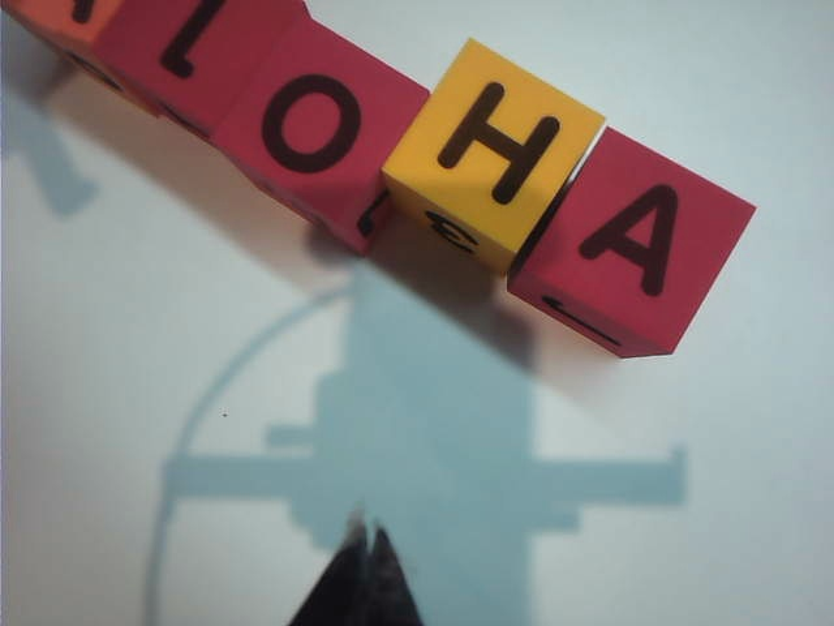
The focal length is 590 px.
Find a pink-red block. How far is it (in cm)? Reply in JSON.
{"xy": [322, 114], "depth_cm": 18.6}
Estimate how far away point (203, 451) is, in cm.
22.5
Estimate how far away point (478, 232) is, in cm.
18.3
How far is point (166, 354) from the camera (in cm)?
23.0
